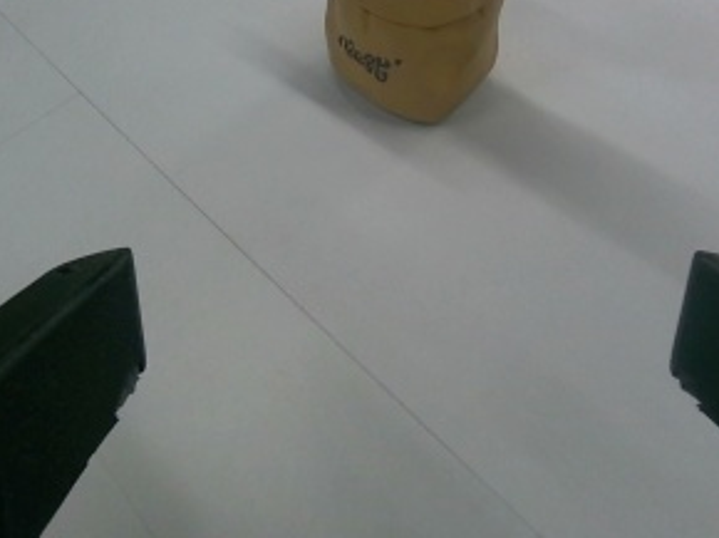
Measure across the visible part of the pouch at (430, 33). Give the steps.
Actual size: about 7.9 cm
Opposite edges: (326, 33), (497, 33)
Size in pixels = 497 - 326 = 171 px
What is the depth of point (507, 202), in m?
0.239
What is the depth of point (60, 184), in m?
0.266
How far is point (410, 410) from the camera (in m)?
0.196
